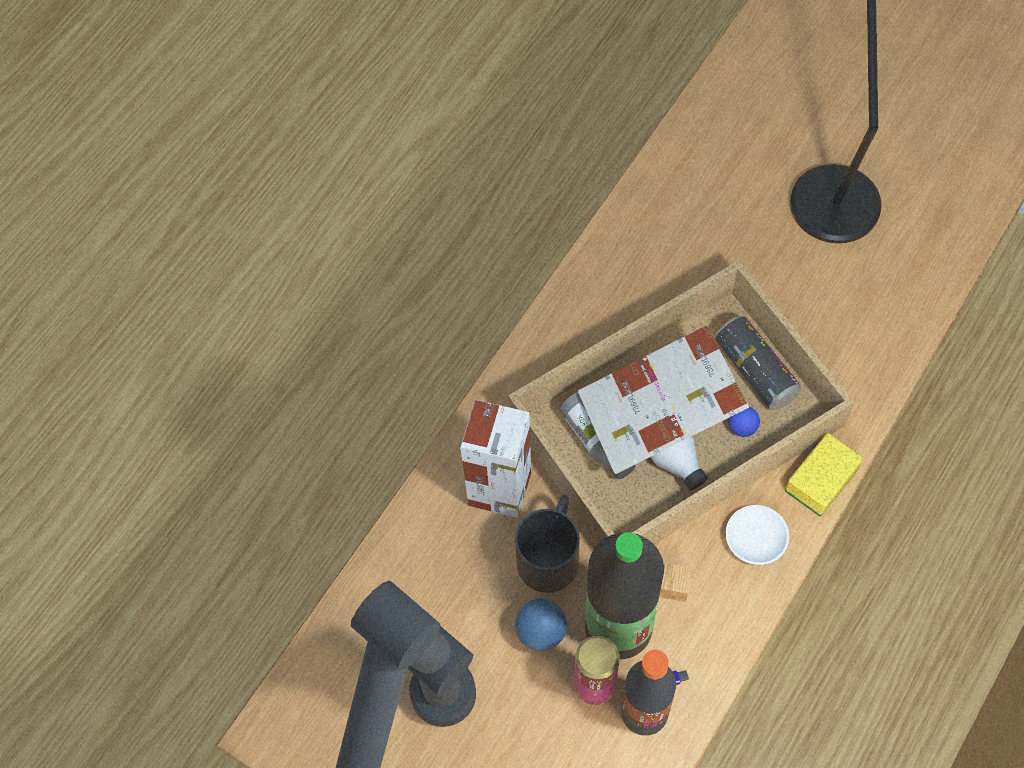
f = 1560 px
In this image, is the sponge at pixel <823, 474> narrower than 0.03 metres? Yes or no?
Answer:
No.
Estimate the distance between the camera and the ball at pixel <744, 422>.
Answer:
2.09 metres.
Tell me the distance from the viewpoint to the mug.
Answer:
2.06 metres.
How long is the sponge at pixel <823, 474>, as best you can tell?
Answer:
0.10 metres.
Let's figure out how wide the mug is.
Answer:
0.09 metres.
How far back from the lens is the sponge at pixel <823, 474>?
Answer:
2.06 metres.
